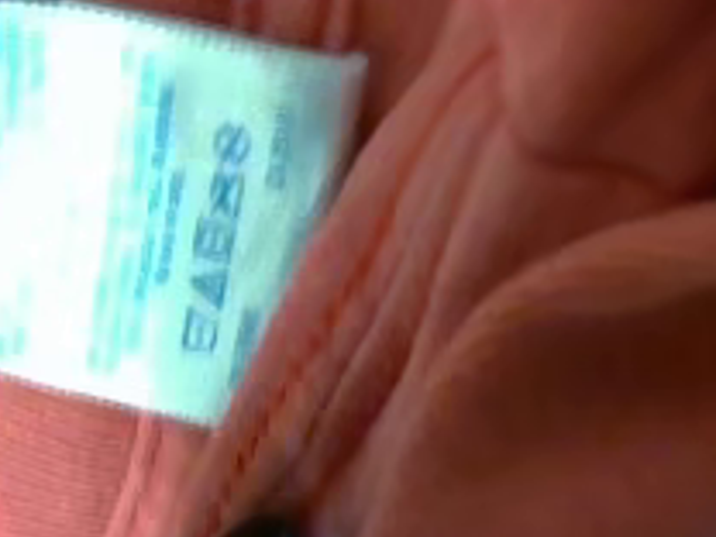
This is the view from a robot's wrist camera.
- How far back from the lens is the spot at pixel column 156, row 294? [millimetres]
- 96 mm.
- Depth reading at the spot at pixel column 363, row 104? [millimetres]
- 91 mm.
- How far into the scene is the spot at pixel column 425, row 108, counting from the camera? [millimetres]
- 89 mm.
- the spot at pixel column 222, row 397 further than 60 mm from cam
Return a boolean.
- True
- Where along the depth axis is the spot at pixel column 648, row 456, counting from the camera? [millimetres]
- 87 mm.
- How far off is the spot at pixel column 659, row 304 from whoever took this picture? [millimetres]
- 84 mm.
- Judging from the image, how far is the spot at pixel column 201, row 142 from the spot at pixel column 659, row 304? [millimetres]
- 38 mm.
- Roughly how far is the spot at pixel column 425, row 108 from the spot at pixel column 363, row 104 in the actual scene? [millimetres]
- 5 mm.
